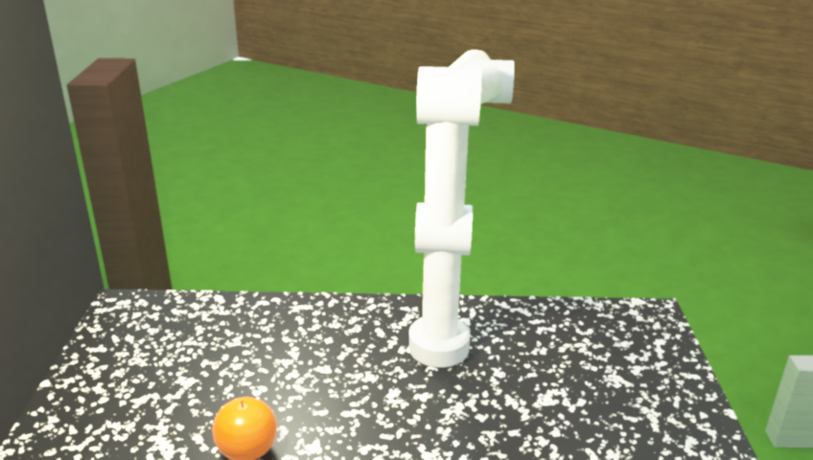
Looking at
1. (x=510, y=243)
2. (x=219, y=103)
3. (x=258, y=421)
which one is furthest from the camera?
(x=219, y=103)

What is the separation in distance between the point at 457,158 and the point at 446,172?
0.023m

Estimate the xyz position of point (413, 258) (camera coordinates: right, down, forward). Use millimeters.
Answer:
(26, 103, 2855)

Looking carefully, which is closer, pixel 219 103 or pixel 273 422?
pixel 273 422

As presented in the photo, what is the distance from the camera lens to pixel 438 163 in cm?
93.2

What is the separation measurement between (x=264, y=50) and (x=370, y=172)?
1.762 metres

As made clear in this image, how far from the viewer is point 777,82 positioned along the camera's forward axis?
11.436 ft

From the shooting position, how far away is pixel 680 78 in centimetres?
368.3

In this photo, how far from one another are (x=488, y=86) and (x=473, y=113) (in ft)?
0.570

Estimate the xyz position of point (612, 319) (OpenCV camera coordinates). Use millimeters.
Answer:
(312, 136, 1185)

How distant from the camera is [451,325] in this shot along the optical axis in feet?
3.507

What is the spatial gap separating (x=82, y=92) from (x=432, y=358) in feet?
4.574

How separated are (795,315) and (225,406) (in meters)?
2.225

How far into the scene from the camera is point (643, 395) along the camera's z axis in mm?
1036

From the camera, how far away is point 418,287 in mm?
2690

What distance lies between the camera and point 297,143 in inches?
148.50

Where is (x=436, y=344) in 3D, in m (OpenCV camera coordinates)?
(0.041, 0.157, 1.069)

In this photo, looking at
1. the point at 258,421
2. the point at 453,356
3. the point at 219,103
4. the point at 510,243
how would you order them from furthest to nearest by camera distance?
the point at 219,103 → the point at 510,243 → the point at 453,356 → the point at 258,421

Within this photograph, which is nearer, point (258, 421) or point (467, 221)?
point (258, 421)

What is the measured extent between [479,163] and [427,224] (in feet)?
8.665

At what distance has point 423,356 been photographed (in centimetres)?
107.6

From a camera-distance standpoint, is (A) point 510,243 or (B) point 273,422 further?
(A) point 510,243

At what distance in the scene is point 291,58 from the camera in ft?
15.645
